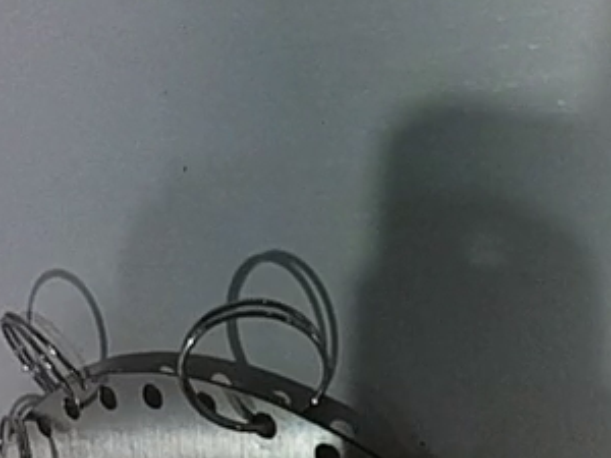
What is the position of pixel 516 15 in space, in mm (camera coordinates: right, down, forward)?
(28, -29, 88)

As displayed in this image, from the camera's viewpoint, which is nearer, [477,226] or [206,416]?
[477,226]

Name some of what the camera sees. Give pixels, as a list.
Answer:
- keyring (208, 416)

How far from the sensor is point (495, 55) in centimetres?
9.0

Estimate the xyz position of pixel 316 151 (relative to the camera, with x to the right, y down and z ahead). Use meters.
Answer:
(0.002, -0.011, 0.103)

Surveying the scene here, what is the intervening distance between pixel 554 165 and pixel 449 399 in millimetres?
38

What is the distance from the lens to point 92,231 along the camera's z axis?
12.6cm

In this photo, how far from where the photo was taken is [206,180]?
0.370 ft

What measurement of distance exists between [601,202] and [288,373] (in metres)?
0.056

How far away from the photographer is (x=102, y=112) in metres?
0.121

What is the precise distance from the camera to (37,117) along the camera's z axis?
0.422ft

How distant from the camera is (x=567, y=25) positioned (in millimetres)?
85

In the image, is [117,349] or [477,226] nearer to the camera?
[477,226]

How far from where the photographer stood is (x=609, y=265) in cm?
8.7

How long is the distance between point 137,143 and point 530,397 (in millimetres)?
76

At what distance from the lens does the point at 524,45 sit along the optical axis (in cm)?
8.8

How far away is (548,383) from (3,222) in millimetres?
109
